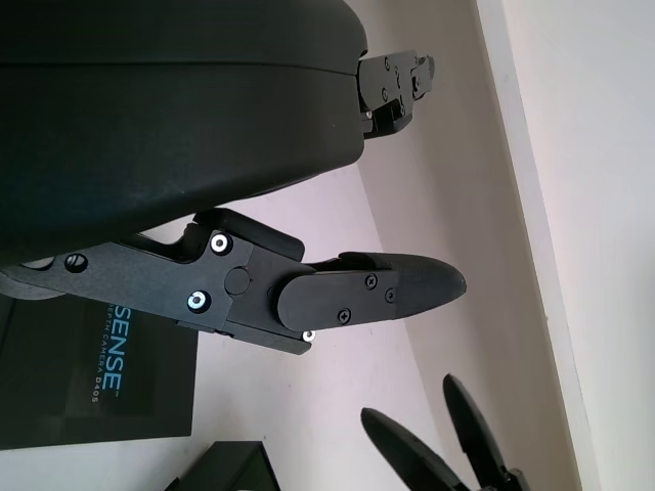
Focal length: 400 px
- the point at column 636, row 131 vs the point at column 597, row 309 farther: point at column 597, row 309
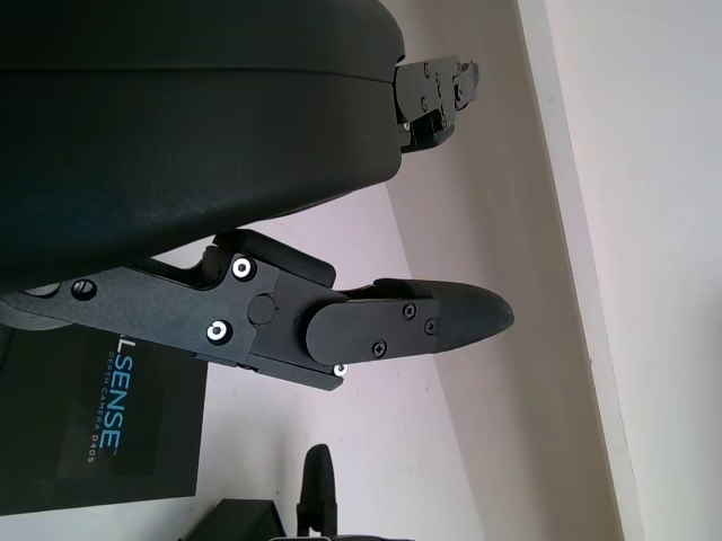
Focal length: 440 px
- the point at column 646, row 387 vs the point at column 200, row 383 farther: point at column 646, row 387
